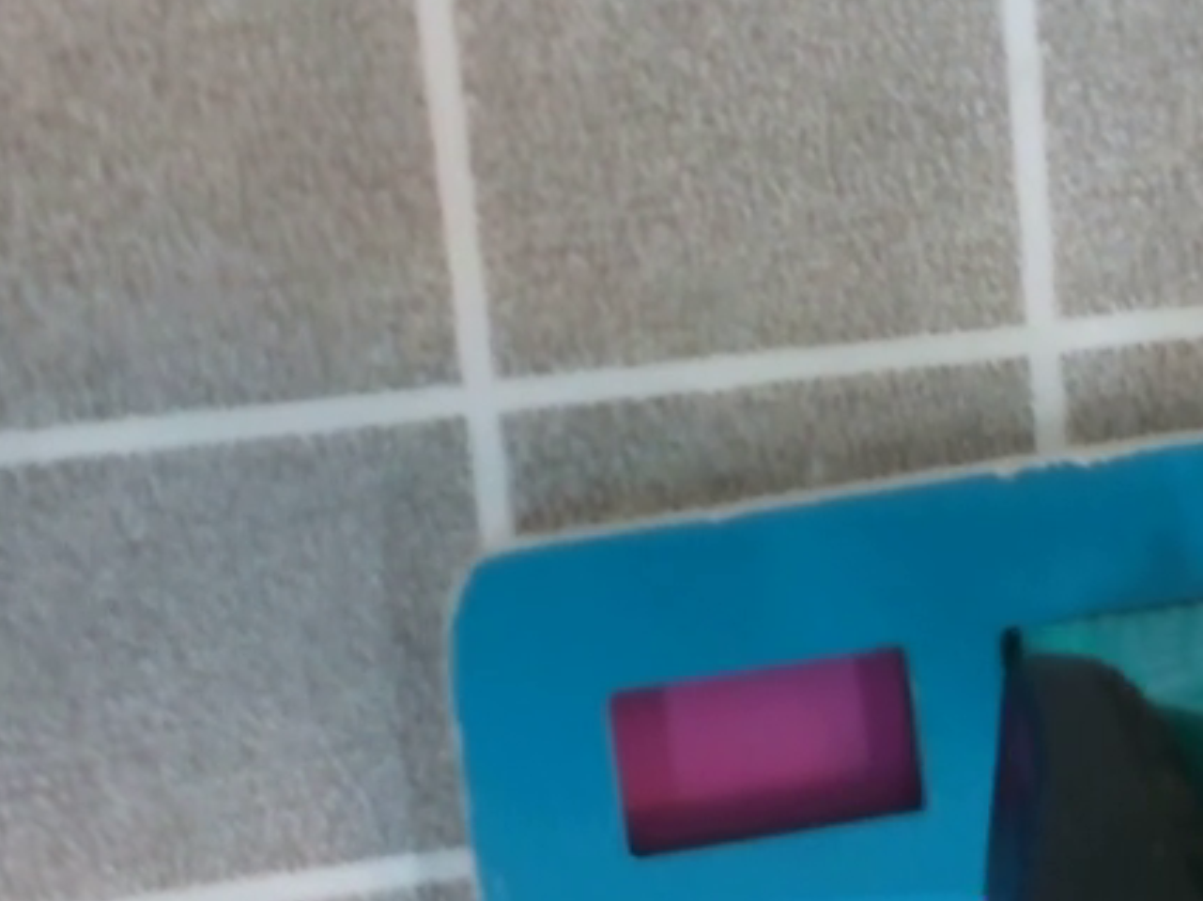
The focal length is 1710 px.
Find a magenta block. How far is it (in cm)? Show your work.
Location: (759, 747)
Edges: (618, 776), (910, 727)
Apparent size = sqrt((910 - 618)^2 + (776 - 727)^2) = 296 px
Physical size: about 2.5 cm
Distance from the camera = focal length * physical size / apparent size = 1710 * 2.5 / 296 = 14.4 cm
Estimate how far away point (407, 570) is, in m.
0.15
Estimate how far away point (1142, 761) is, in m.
0.10
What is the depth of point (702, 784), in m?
0.14
